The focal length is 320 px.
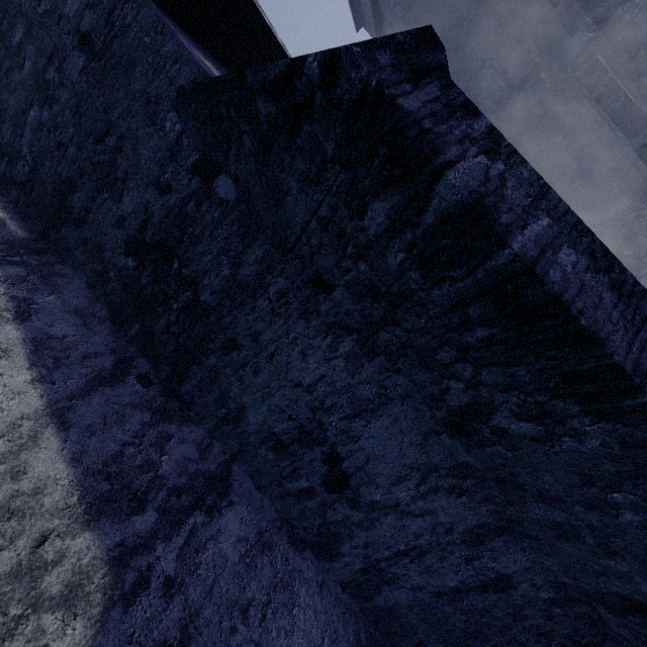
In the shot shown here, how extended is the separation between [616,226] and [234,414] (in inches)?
502

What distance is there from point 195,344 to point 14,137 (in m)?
2.76

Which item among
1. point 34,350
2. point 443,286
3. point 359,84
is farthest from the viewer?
point 34,350

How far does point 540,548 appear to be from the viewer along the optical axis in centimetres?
259

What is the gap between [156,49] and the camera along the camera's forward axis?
2.61m

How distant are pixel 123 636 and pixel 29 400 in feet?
5.62

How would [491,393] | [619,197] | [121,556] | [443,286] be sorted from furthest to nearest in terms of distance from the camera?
1. [619,197]
2. [121,556]
3. [491,393]
4. [443,286]

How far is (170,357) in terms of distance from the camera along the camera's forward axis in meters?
3.32

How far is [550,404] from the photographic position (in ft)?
5.94

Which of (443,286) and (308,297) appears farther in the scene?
(308,297)

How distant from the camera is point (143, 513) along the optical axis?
249 centimetres

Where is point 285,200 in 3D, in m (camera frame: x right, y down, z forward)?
(-0.27, -0.87, 2.30)

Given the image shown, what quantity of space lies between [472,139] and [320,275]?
1344 mm

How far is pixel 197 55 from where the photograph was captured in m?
2.81

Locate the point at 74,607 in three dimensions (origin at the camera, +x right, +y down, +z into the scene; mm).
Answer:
(-1480, 1684, 1921)

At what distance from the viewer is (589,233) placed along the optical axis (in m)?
1.72

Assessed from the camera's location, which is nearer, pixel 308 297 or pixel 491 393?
pixel 491 393

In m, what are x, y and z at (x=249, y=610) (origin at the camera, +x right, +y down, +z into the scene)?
(-0.60, 2.30, 2.60)

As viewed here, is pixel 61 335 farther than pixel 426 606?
No

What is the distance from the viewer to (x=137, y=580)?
2.21 metres

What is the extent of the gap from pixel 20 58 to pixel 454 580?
6285 mm

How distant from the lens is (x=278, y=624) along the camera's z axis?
2.70 m

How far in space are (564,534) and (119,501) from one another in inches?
128
